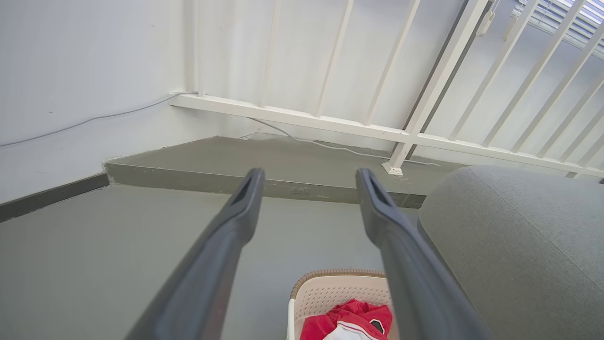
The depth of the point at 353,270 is 0.449 m.
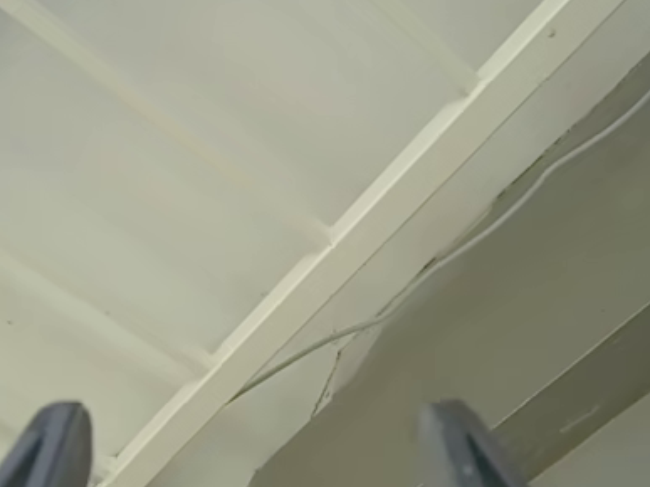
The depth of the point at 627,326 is 0.683 m.
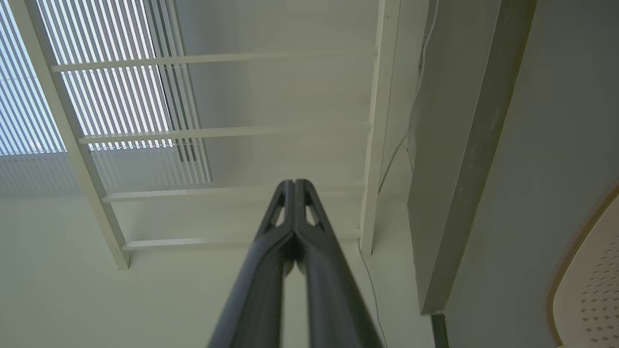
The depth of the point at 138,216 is 0.978 m.
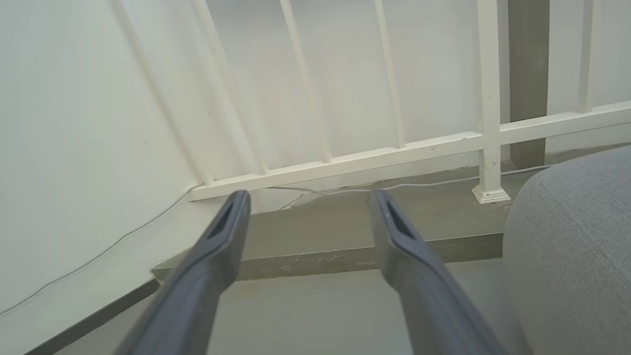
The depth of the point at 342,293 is 0.708 m.
